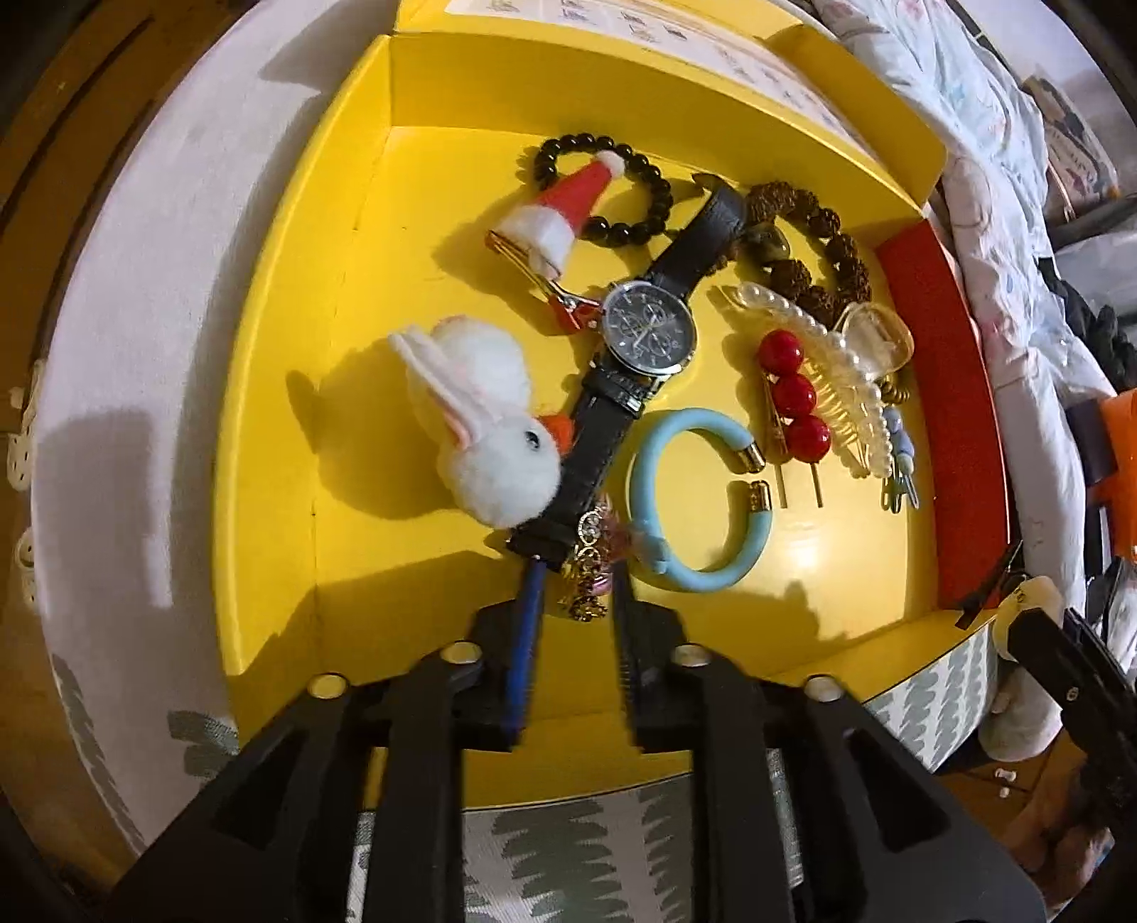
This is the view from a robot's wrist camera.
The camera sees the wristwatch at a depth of 146 mm.
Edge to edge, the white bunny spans 26 mm.
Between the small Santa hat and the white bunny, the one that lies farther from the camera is the small Santa hat.
